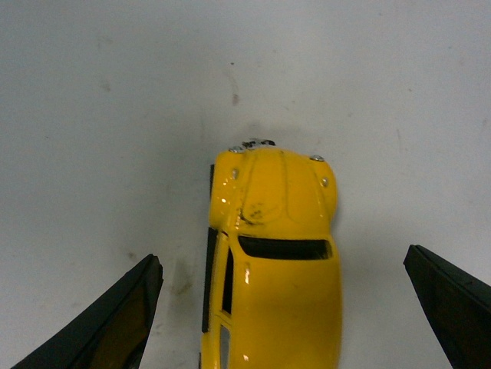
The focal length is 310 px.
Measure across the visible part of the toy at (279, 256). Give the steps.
Actual span ~ 4.7 cm
Endpoints: (208, 252), (339, 260)
Apparent span = sqrt((339 - 208)**2 + (260 - 252)**2) = 131 px
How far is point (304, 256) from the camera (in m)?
0.10
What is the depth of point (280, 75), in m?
0.15
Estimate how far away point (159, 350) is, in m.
0.12
